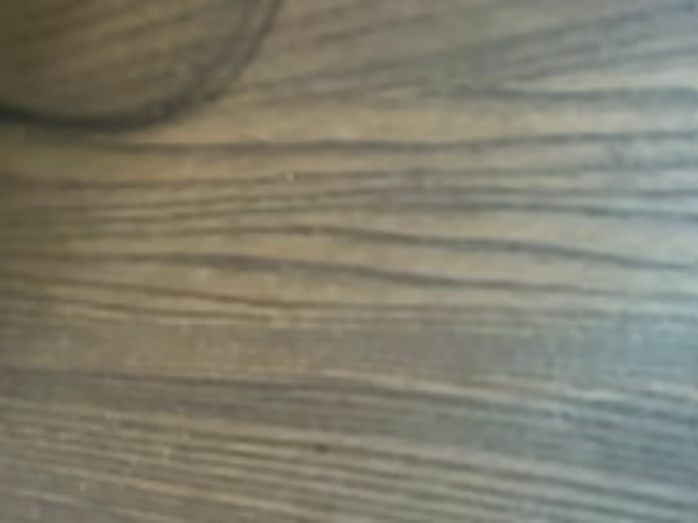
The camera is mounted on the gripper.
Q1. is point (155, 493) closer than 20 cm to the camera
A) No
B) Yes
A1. A

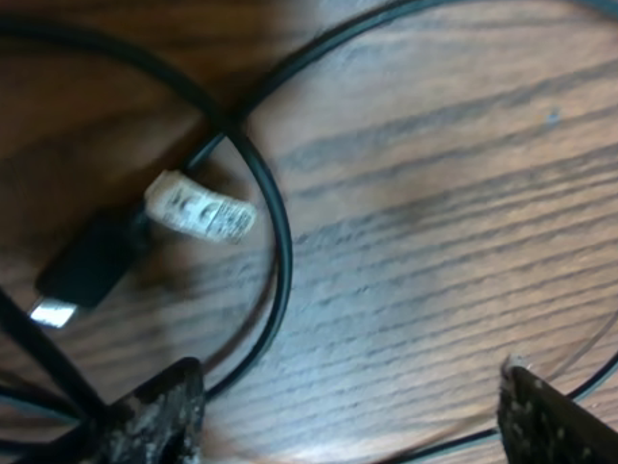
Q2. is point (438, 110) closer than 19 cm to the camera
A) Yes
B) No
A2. A

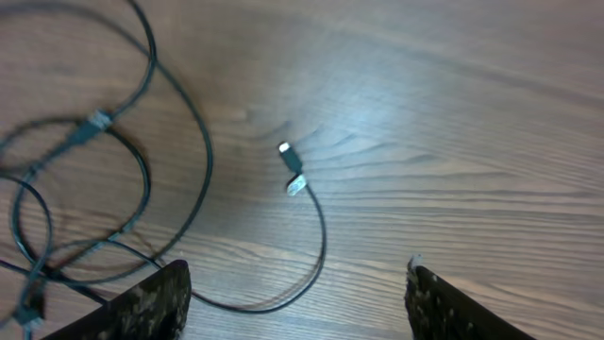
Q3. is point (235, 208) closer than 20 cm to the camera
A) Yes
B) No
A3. B

